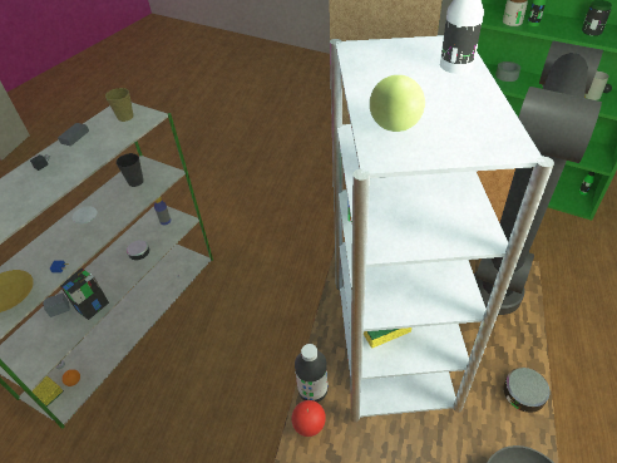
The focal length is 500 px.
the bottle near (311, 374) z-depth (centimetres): 95.8
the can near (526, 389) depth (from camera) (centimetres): 98.9
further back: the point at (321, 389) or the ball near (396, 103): point at (321, 389)
